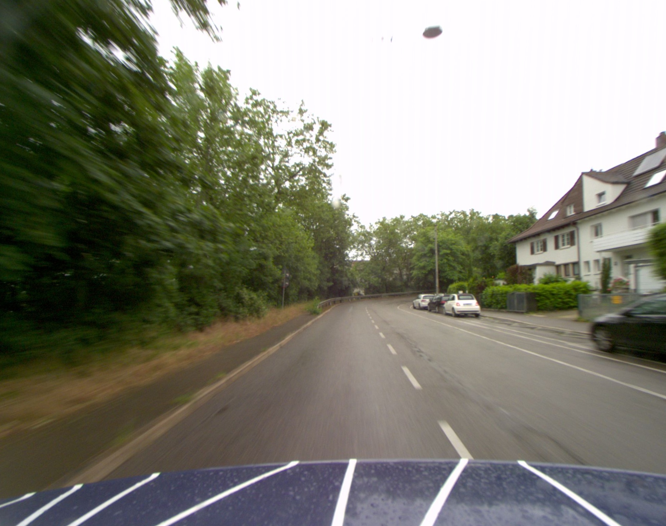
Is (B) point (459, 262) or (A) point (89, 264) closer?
(A) point (89, 264)

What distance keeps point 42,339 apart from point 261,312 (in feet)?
36.0

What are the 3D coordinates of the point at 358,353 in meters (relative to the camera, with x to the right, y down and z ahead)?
(0.74, 2.54, 9.01)

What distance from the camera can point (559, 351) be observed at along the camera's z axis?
8.38m

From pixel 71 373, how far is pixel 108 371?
541mm

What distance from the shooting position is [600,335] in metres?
7.47

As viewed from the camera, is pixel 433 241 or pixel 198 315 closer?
pixel 198 315

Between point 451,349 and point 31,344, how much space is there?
9.10m

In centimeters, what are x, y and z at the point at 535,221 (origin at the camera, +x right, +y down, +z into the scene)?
(2499, -506, 3953)

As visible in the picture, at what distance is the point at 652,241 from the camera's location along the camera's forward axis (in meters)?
9.77

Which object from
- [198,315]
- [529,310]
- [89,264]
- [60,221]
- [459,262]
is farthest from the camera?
[459,262]

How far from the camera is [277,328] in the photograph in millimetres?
15207

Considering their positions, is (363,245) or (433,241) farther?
(363,245)

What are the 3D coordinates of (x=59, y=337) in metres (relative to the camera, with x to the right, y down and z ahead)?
(-5.43, 1.52, 6.84)

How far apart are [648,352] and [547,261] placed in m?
28.5

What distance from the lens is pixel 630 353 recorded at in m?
6.65

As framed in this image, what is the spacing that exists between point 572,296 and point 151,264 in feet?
71.0

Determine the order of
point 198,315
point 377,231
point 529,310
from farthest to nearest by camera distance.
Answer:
1. point 377,231
2. point 529,310
3. point 198,315

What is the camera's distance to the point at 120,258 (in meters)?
6.82

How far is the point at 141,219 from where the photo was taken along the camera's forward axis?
5.36m

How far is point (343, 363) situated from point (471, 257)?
159ft

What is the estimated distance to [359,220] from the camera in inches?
2030

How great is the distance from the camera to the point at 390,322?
17.9 m
